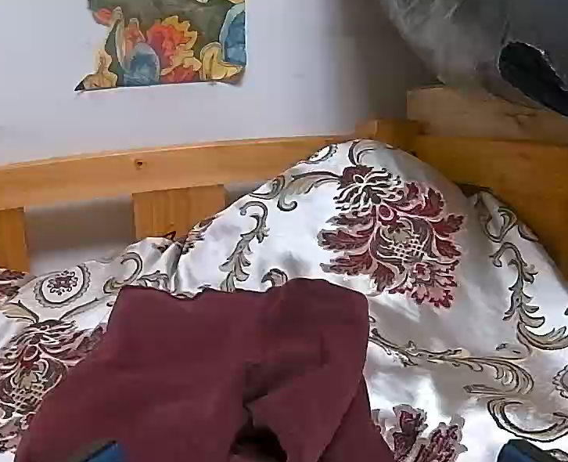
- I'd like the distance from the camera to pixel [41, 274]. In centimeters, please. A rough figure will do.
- 67 cm
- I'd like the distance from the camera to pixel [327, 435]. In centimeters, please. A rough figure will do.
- 29 cm
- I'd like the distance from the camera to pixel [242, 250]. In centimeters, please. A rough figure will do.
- 61 cm
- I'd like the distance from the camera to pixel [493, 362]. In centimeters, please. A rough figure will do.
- 43 cm
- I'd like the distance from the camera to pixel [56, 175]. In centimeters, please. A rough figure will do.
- 68 cm
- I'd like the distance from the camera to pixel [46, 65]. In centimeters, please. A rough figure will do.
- 72 cm
